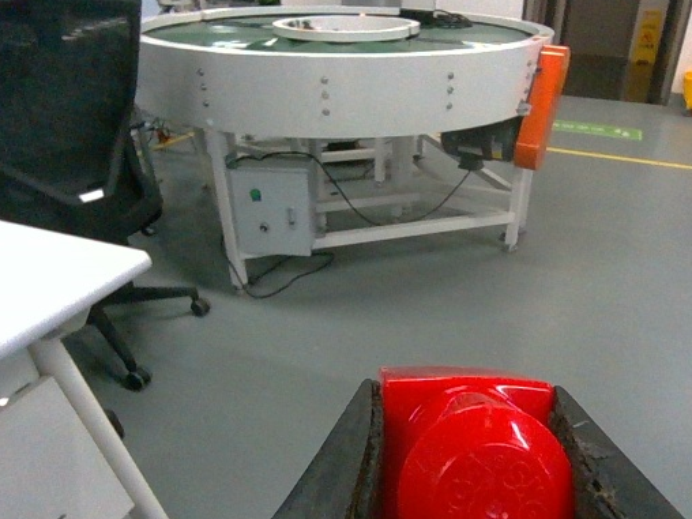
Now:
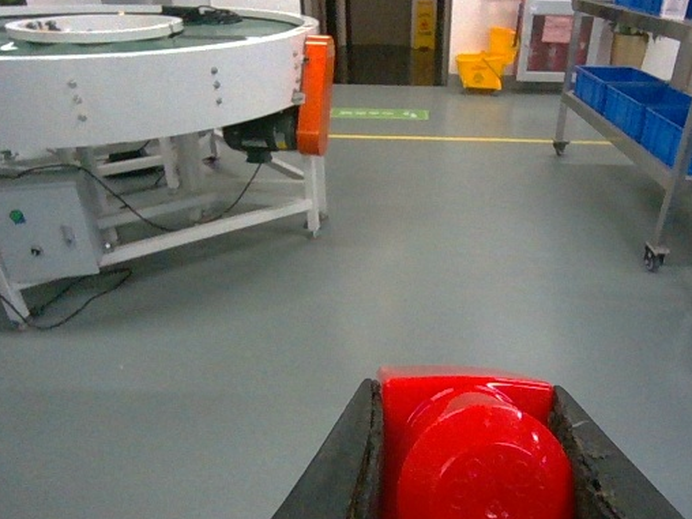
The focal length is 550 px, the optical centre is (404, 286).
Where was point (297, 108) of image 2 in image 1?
[521, 119]
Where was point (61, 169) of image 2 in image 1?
[297, 156]
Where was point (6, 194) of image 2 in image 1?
[250, 173]
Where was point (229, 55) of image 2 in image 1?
[466, 61]
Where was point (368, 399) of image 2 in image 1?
on the gripper
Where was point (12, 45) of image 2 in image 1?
[275, 41]
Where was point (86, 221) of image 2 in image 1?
[309, 206]
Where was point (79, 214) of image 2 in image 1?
[304, 199]
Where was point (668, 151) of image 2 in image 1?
out of view
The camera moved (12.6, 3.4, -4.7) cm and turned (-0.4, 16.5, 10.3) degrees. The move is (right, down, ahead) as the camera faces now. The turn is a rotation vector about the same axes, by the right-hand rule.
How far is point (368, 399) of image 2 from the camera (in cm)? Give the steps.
Match in image 1: it moves with the camera, so can't triangulate
Depth ≈ 8.2 cm
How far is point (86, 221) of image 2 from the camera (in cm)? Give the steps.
Match in image 1: (309, 206)
Lens distortion: small
With the camera's turn undone = (309, 206) rotated by (0.4, -16.5, -10.3) degrees = (118, 229)
Disparity in x = 118 - 86 = 32 px
Pixels from centre = 118 - 404 = -286 px
Depth = (focal length * move right - pixels from centre * move ahead) / disparity = (550 * 12.6 - (-286) * (-4.7)) / 32 = (6930 - 1344.2) / 32 = 5585.8 / 32 = 174.6 cm
